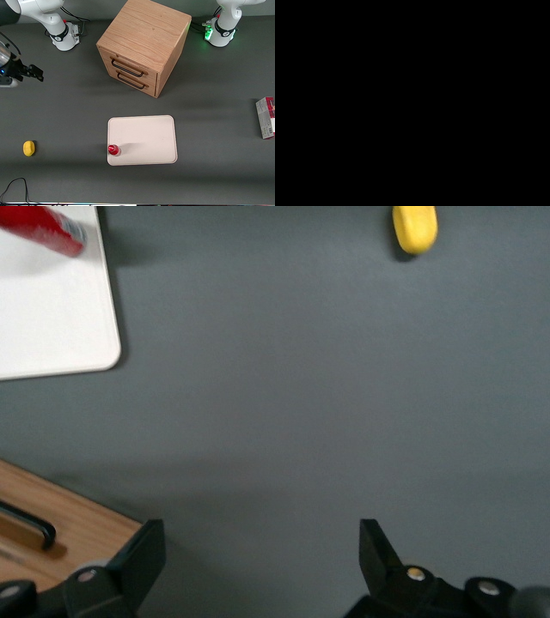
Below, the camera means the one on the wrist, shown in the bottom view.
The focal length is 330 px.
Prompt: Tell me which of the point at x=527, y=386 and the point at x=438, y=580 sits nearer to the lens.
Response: The point at x=438, y=580.

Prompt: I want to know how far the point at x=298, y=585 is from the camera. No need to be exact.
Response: Approximately 57cm.

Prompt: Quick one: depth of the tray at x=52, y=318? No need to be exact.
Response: Approximately 50cm.

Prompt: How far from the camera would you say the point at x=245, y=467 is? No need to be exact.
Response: Approximately 54cm.

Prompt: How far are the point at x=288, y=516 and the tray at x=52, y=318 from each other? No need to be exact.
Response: Approximately 48cm.

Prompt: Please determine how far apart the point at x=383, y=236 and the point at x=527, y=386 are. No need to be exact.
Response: Approximately 31cm.

